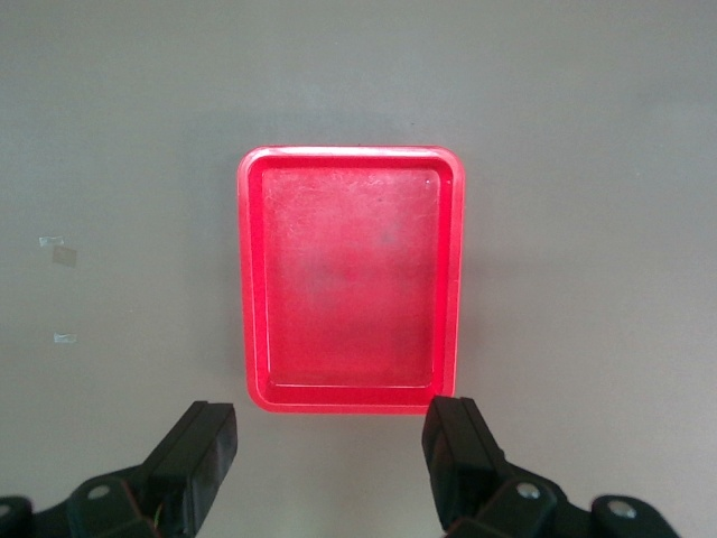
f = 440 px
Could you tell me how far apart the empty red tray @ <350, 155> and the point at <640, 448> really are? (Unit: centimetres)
55.8 centimetres
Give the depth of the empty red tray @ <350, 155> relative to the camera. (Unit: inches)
20.0 inches
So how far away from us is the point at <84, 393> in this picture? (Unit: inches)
23.4 inches
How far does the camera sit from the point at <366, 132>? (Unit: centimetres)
52.2 centimetres
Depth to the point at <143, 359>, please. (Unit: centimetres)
58.3 centimetres
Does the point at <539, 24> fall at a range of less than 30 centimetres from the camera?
nope
